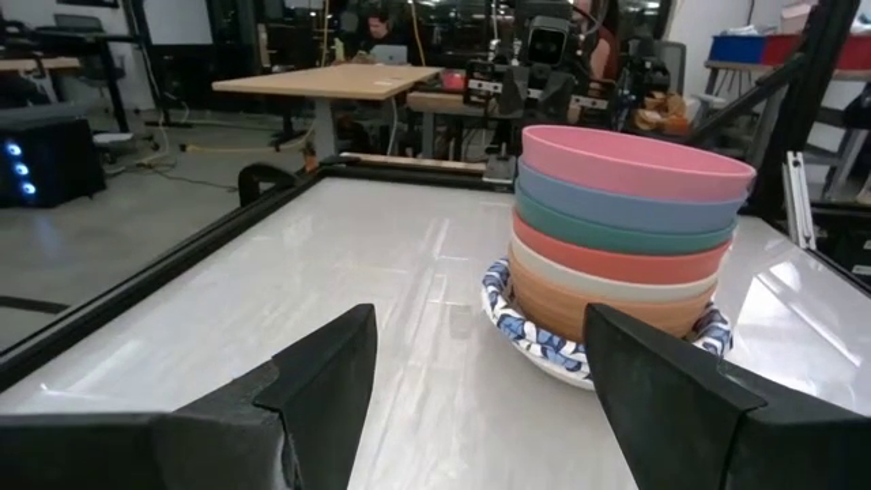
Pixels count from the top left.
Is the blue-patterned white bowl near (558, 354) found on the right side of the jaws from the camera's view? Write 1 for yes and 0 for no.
1
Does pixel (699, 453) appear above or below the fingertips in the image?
Below.
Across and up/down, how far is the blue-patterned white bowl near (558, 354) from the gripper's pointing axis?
Right: 67mm and down: 108mm.
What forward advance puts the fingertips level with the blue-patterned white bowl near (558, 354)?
151mm.
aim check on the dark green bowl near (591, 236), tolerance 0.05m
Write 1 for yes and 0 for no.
0
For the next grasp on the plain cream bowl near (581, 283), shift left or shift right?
Right.
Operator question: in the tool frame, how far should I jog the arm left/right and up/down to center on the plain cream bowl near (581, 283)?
Right: 80mm and down: 61mm.
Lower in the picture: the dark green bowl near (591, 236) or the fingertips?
The fingertips.
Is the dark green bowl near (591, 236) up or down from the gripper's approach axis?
Down.
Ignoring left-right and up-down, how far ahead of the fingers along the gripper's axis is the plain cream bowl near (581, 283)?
160mm.
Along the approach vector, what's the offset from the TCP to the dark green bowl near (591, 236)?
159mm.
